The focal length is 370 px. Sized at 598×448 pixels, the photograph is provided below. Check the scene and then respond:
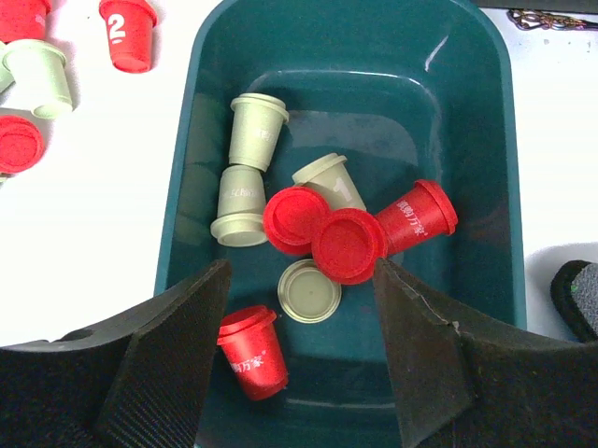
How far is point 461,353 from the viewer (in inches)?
2.62

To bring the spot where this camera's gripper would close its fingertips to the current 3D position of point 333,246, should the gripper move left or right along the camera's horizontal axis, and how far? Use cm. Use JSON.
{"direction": "right", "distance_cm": 2.1}

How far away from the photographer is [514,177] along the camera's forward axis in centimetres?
17.3

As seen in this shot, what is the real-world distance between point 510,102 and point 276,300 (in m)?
0.17

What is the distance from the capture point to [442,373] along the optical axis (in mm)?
76

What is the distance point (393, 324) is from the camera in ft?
0.38

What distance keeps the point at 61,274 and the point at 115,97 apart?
126mm

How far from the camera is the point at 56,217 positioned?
0.24 m

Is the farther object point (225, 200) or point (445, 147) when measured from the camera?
point (445, 147)

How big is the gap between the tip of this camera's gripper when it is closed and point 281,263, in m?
0.08

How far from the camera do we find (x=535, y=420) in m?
0.05

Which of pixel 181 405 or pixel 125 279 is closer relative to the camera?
pixel 181 405

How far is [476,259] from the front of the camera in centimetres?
19.6

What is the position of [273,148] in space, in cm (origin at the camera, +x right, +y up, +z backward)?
(-1.8, 4.8, -22.7)

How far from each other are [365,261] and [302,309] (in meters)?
0.06

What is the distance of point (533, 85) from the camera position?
0.26m

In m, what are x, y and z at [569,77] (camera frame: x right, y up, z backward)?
(0.189, 0.105, -0.256)

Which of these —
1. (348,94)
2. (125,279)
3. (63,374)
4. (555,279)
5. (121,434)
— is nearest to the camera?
(63,374)

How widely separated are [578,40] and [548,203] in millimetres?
128

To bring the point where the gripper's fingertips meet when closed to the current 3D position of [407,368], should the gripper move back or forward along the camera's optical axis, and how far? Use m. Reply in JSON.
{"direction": "back", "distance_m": 0.047}

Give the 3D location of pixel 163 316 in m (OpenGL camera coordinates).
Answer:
(-0.033, -0.022, -0.088)

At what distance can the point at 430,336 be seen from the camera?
0.272 ft

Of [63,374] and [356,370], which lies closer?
[63,374]

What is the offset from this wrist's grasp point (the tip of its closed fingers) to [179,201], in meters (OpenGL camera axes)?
(-0.053, 0.030, -0.027)

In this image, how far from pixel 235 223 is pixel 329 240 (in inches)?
2.10

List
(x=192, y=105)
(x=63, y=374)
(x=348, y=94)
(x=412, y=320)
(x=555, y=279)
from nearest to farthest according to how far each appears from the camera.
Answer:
1. (x=63, y=374)
2. (x=412, y=320)
3. (x=192, y=105)
4. (x=555, y=279)
5. (x=348, y=94)

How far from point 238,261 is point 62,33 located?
219mm
